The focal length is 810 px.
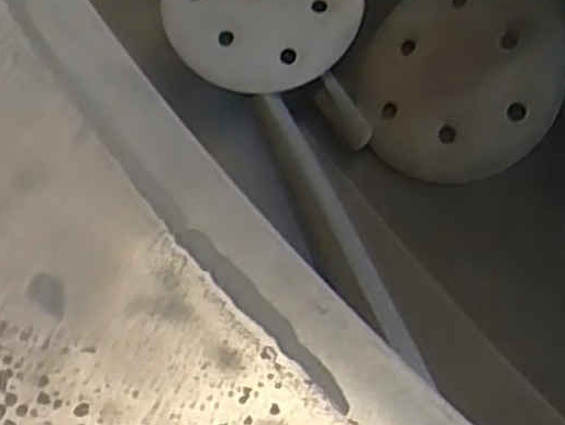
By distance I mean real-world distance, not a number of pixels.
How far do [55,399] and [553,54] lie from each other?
1.028ft

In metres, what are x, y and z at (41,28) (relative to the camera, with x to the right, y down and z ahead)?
(-0.142, -0.108, 0.471)

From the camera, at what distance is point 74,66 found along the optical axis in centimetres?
45.9

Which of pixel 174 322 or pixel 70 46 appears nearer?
pixel 174 322

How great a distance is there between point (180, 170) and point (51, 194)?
0.231 feet

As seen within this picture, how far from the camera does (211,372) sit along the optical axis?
38.8 cm

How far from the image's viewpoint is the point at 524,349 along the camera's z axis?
0.453 meters

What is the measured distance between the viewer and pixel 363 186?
0.499m

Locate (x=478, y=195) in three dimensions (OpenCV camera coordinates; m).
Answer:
(0.112, -0.010, 0.468)

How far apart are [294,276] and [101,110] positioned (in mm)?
142

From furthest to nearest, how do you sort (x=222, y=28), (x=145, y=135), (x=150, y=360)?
1. (x=222, y=28)
2. (x=145, y=135)
3. (x=150, y=360)

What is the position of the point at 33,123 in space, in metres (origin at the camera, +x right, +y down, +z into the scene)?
(-0.137, -0.049, 0.440)

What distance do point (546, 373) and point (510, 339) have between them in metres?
0.026

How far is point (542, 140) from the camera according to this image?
1.488 ft

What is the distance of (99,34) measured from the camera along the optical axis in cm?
47.5

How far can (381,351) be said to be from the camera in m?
0.401

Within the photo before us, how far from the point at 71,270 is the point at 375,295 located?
164 millimetres

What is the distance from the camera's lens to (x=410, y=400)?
1.283 ft

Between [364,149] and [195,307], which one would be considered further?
[364,149]

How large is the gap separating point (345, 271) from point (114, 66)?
17.7cm

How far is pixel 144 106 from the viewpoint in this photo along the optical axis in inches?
18.06

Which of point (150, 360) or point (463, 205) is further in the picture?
point (463, 205)

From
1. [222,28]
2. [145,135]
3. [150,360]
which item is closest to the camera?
[150,360]
